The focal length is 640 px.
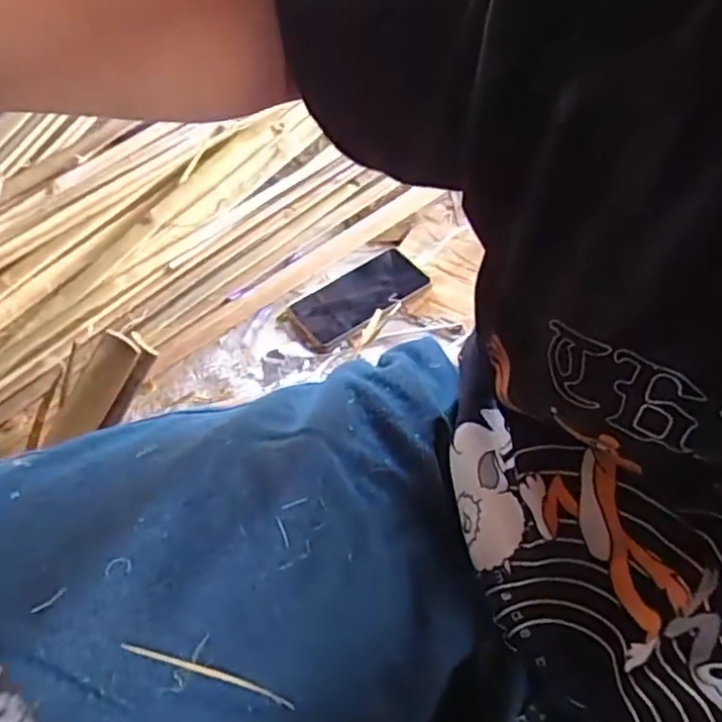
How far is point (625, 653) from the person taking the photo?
280 mm

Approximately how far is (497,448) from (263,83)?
0.253 meters

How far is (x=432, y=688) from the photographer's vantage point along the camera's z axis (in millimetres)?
354

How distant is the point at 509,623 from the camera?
31.0 cm

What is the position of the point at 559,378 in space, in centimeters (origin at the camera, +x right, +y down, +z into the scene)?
(8.6, 0.7, 28.0)

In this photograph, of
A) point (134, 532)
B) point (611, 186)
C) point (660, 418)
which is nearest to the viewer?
point (611, 186)

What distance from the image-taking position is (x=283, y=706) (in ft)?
1.070

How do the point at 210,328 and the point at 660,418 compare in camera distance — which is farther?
the point at 210,328

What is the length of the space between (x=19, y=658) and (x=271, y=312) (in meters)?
0.512

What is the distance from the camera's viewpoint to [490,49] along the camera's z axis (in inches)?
10.03

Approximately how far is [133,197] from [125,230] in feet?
0.190

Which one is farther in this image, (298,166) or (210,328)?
(298,166)

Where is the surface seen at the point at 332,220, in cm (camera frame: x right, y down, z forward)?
(-3.6, -17.8, 80.8)

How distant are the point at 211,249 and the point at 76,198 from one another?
0.191 meters

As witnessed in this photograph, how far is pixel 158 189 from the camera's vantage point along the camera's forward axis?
798mm

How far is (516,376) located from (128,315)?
516mm

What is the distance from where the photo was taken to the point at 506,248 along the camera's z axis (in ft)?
0.983

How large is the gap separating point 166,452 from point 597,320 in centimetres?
21.0

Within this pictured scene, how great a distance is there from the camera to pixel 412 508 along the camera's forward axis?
1.161 feet

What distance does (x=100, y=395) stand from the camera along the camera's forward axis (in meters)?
0.582

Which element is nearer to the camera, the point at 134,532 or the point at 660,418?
the point at 660,418

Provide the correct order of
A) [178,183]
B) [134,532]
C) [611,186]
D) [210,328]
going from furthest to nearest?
[178,183] > [210,328] > [134,532] > [611,186]

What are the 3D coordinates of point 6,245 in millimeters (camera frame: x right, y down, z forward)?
(-425, -138, 759)
